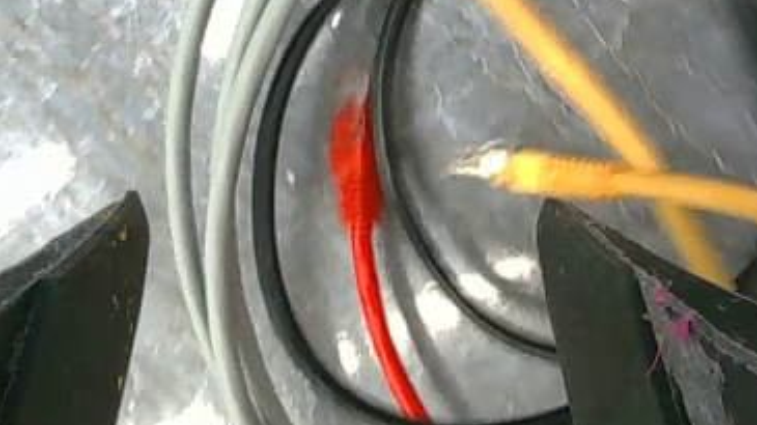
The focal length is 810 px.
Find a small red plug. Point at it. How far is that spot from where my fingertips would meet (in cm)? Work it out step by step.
Where the fingertips would meet: pixel (342, 223), depth ≈ 14.9 cm
Small red plug: pixel (353, 168), depth ≈ 22.2 cm
Ahead = object depth − fingertip depth = 22.2 − 14.9 = 7.3 cm
Right of the fingertips ≈ 0.2 cm
Down from the fingertips ≈ -0.5 cm
Straight-line distance = √(ahead² + right² + down²) = √(7.3² + 0.2² + (-0.5)²) = 7.3 cm
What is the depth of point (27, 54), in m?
0.260
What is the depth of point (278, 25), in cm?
19.6
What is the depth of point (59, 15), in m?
0.254
